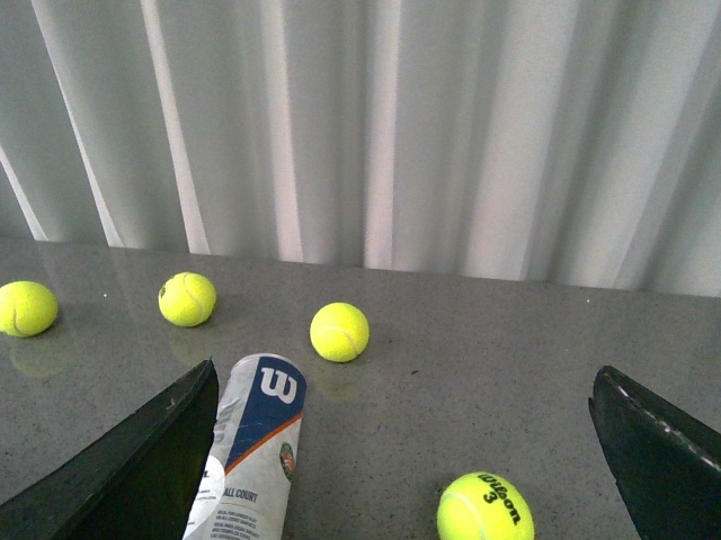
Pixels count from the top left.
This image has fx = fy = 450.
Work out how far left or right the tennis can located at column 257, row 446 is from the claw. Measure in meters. My estimate is 0.087 m left.
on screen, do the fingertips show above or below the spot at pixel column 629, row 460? The fingertips appear above the spot at pixel column 629, row 460 in the picture.
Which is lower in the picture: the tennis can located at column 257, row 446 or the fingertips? In the picture, the tennis can located at column 257, row 446 appears lower than the fingertips.
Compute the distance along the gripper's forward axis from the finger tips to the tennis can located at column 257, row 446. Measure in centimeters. About 15.2 cm.
